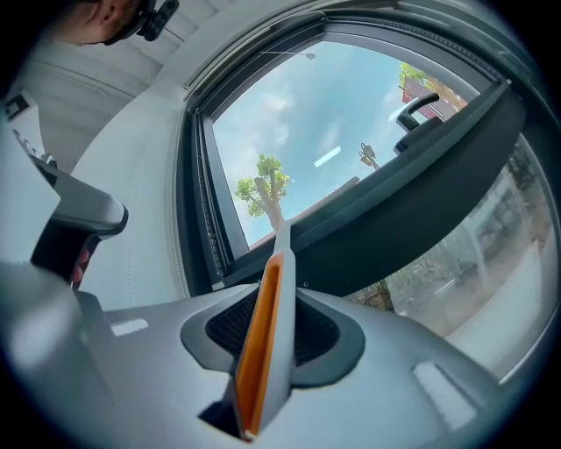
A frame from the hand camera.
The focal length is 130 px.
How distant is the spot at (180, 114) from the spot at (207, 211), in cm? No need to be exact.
Approx. 65cm

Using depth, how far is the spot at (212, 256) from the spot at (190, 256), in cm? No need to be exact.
Approx. 5cm

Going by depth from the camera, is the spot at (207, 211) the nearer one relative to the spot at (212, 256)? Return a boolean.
False

